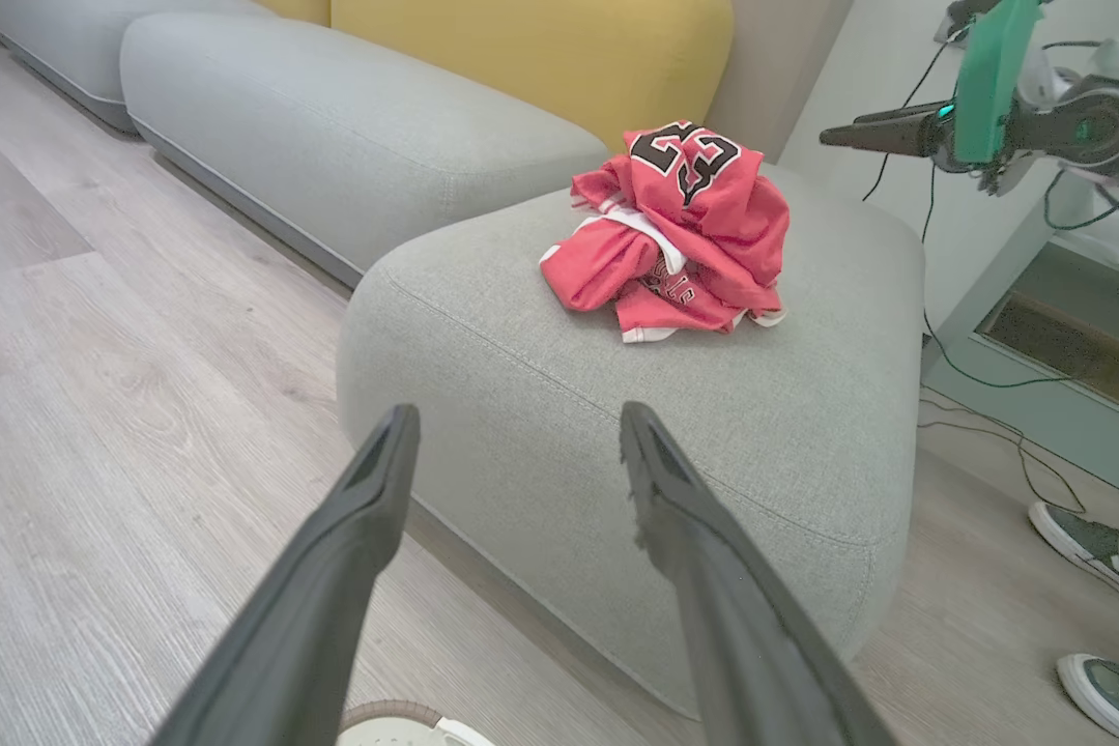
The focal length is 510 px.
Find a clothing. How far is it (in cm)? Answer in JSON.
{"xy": [677, 232], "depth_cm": 43.1}
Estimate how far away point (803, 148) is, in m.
1.274
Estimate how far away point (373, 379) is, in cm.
51.6
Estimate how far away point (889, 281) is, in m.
0.700
